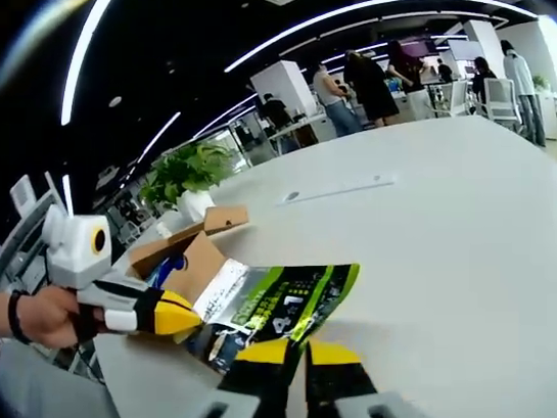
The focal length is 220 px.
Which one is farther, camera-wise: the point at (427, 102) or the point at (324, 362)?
Comparing the point at (324, 362) and the point at (427, 102), the more distant object is the point at (427, 102).
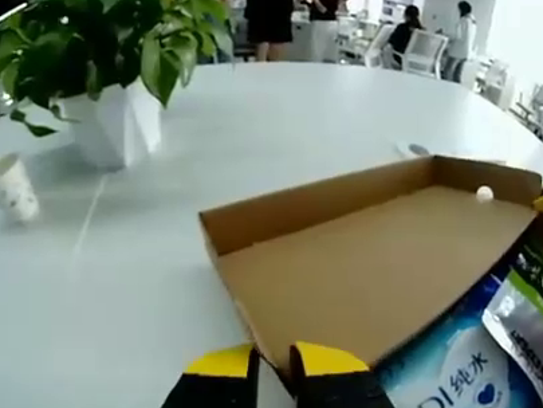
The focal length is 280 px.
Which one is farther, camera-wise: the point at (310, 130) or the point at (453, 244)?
Comparing the point at (453, 244) and the point at (310, 130), the more distant object is the point at (310, 130).
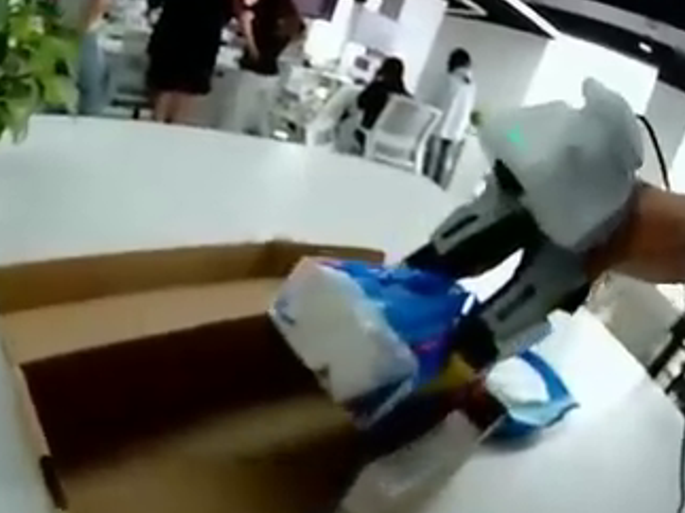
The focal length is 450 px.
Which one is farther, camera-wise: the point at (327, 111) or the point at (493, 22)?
Comparing the point at (493, 22) and the point at (327, 111), the more distant object is the point at (493, 22).
